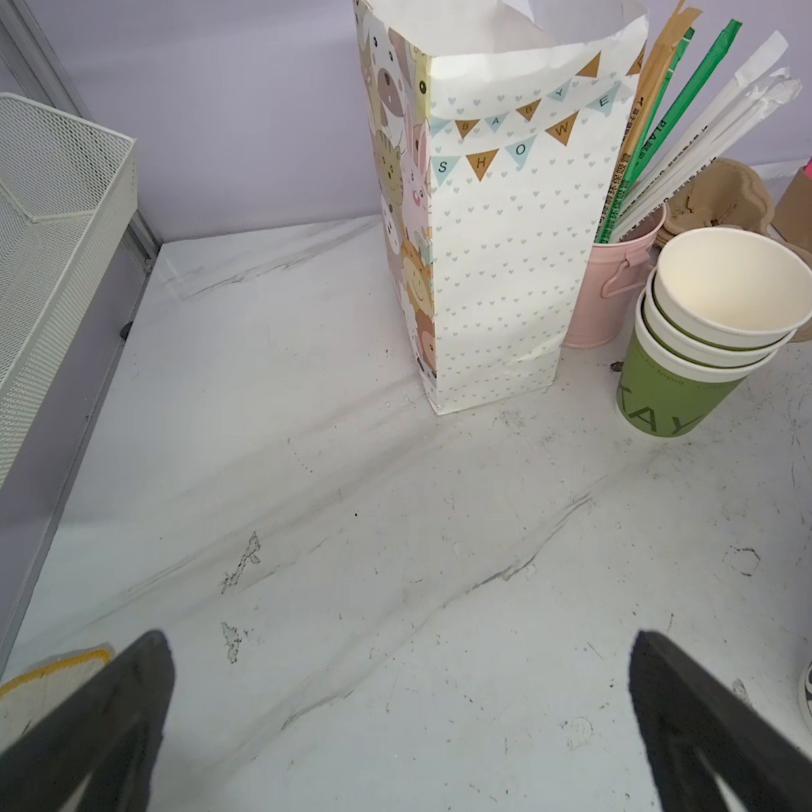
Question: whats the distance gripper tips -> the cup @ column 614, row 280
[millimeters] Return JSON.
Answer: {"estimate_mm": 360}

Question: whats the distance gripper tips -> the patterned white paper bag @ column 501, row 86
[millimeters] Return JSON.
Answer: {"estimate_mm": 224}

